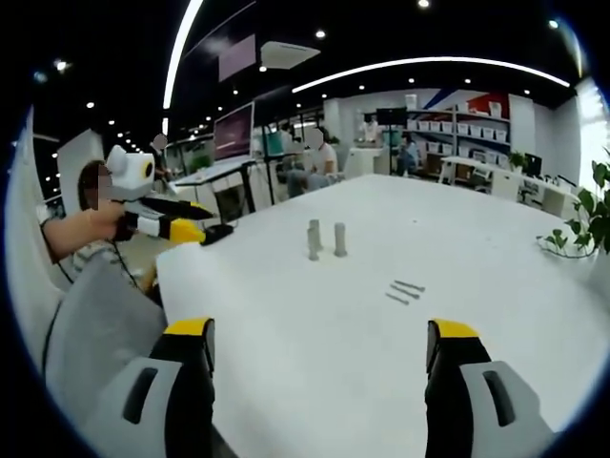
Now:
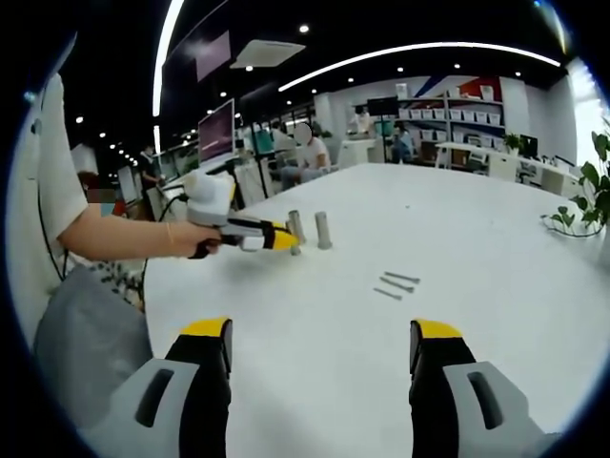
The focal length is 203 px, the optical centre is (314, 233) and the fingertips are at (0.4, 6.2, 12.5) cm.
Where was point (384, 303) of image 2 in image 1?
[394, 308]
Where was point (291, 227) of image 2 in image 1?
[310, 235]
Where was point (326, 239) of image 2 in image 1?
[342, 247]
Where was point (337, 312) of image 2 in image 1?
[354, 313]
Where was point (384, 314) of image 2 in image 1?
[394, 316]
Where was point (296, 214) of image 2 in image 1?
[316, 223]
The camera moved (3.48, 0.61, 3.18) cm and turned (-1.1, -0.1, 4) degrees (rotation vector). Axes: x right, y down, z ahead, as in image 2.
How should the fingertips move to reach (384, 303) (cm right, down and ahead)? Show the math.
Same point in image 1: (394, 308)
Lens distortion: too large to triangulate
Depth by eye ~ 22.6 cm
Right of the camera ~ 8.5 cm
Down from the camera ~ 8.5 cm
From the fingertips = (right, down, depth) - fingertips = (8.5, 8.5, 22.6) - (0.4, 6.2, 12.5) = (8.1, 2.3, 10.1) cm
Between the fingers? no
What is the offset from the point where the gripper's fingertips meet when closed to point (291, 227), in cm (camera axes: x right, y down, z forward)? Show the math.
Same point in image 1: (310, 235)
Lens distortion: small
Corrected for the turn = (310, 235) rotated by (1.1, 0.1, -4) degrees = (310, 231)
Disparity in x = 310 - 291 = 19 px
Pixels from centre = 310 - 314 = -4 px
Depth = (focal length * move right - pixels from centre * move ahead) / disparity = (203 * 3.48 - (-4) * 3.18) / 19 = (706.44 - (-12.72)) / 19 = 719.16 / 19 = 37.9 cm
Right of the camera ~ -4.4 cm
Down from the camera ~ -1.0 cm
From the fingertips = (right, down, depth) - fingertips = (-4.4, -1.0, 37.9) - (0.4, 6.2, 12.5) = (-4.8, -7.2, 25.4) cm
Between the fingers? no
